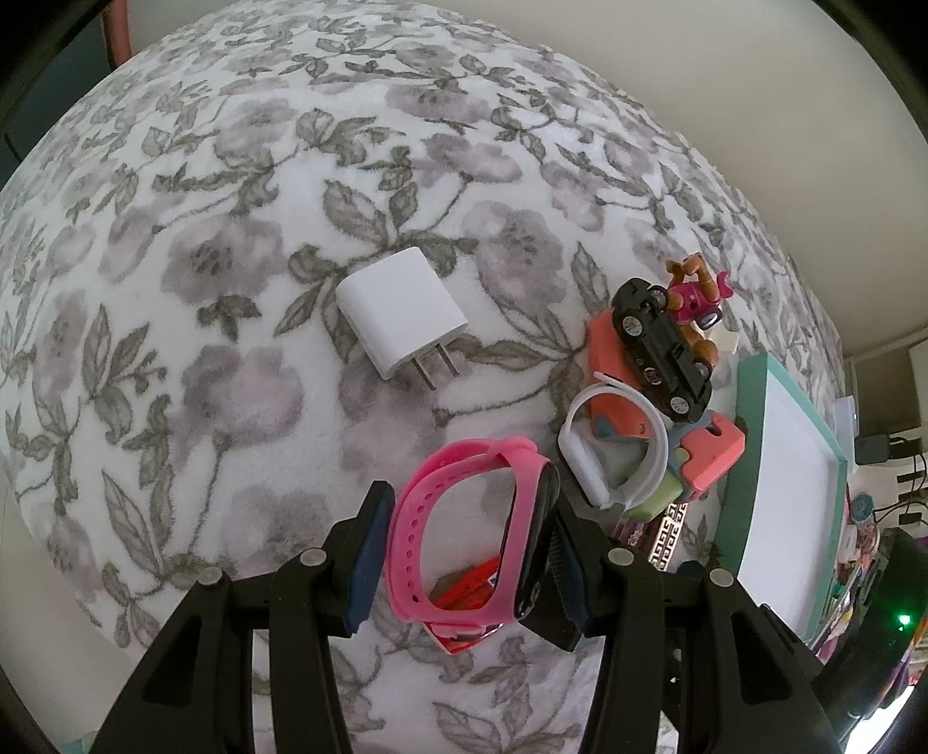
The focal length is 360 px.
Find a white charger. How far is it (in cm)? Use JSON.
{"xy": [398, 307], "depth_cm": 13.7}
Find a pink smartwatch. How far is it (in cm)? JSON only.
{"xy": [523, 556], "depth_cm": 8.2}
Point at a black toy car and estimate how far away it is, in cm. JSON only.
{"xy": [674, 378], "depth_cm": 14.5}
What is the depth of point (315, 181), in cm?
16.5
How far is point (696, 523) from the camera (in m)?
0.188
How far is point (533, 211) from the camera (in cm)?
19.9
